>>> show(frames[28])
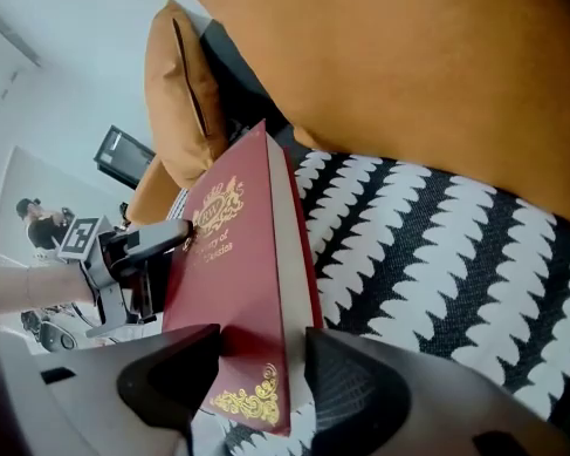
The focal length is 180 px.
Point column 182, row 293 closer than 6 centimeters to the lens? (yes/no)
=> no
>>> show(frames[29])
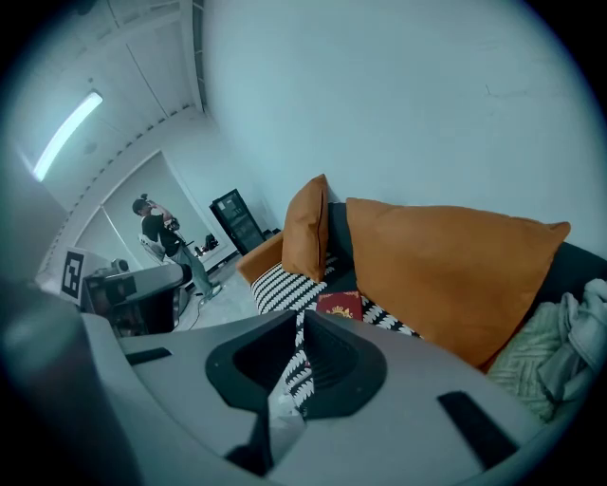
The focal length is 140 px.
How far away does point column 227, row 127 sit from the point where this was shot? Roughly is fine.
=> approx. 143 centimeters
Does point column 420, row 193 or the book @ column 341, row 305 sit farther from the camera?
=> the book @ column 341, row 305
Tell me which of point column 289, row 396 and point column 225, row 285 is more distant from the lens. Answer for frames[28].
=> point column 225, row 285
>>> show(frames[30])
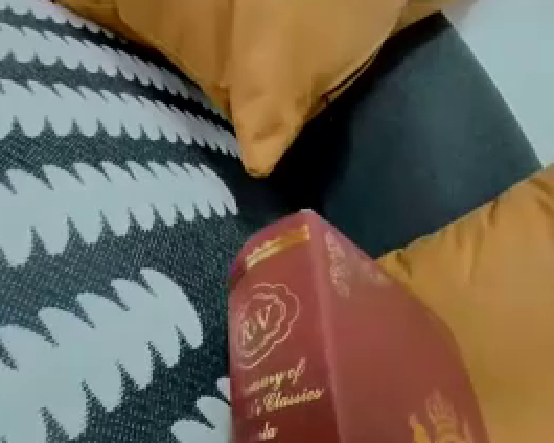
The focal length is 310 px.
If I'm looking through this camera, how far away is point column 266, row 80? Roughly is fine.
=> approx. 19 centimeters
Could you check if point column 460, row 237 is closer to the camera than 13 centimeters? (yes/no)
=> no
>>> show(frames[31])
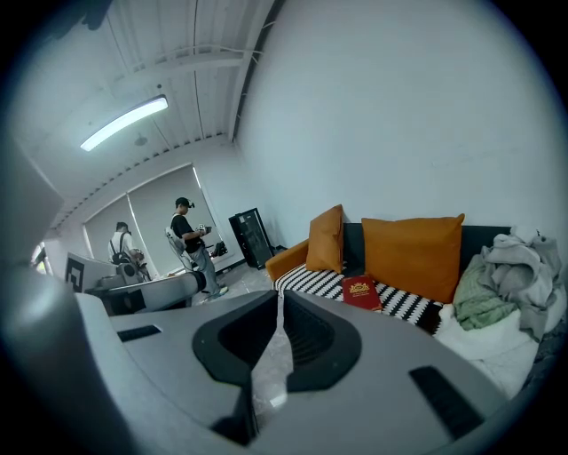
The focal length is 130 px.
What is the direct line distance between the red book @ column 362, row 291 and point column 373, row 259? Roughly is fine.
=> approx. 19 centimeters
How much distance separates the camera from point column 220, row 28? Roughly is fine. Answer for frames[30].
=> approx. 18 centimeters
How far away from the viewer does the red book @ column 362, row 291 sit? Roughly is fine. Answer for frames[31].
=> approx. 61 centimeters
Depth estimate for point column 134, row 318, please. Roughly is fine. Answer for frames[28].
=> approx. 15 centimeters
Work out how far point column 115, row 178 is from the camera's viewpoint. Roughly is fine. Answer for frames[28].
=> approx. 132 centimeters
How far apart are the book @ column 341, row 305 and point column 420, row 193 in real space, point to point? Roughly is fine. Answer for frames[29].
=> approx. 46 centimeters
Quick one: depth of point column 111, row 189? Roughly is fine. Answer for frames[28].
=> approx. 163 centimeters
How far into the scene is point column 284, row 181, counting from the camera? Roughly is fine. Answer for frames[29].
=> approx. 113 centimeters
